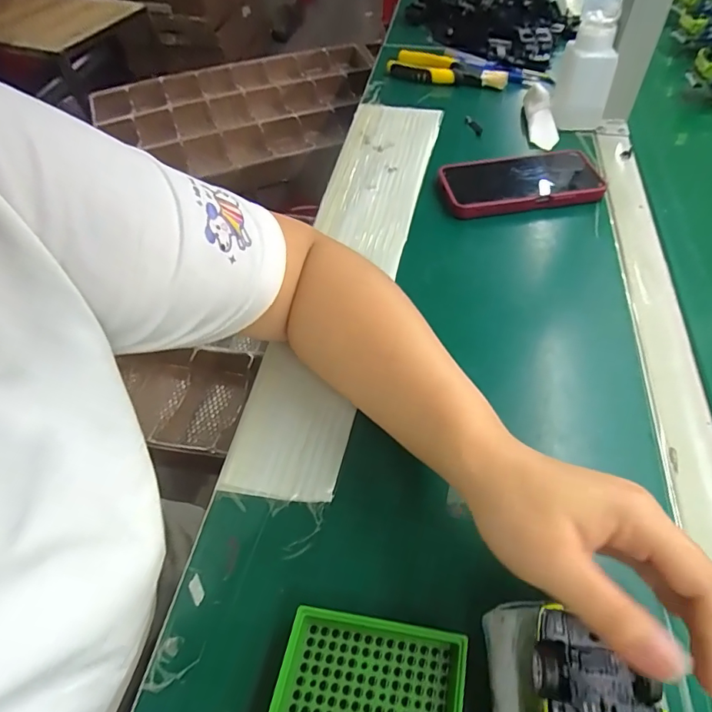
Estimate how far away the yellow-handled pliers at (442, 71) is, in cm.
67.6
